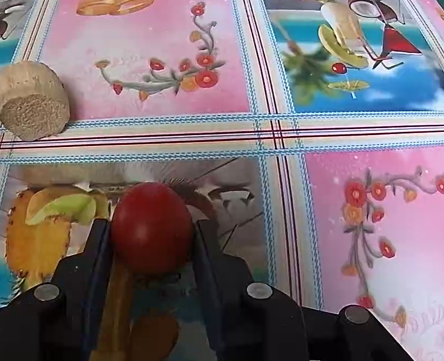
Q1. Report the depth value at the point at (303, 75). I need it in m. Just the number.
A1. 0.172

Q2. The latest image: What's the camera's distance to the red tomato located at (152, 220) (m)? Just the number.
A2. 0.105

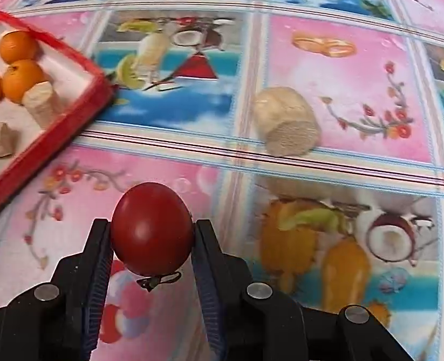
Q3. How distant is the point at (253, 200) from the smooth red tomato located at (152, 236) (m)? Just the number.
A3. 0.092

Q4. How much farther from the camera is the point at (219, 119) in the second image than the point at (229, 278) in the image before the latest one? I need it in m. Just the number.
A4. 0.120

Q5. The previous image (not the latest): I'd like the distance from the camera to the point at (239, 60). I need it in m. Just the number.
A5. 0.174

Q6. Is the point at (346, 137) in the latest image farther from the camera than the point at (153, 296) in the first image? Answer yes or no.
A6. yes

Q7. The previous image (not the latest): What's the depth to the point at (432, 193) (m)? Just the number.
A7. 0.147

